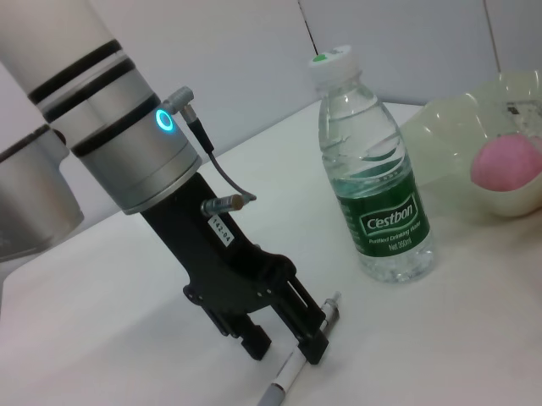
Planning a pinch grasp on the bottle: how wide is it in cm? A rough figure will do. 6cm
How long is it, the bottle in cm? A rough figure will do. 18cm
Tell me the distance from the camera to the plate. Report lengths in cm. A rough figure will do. 52cm
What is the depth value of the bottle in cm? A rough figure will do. 35cm
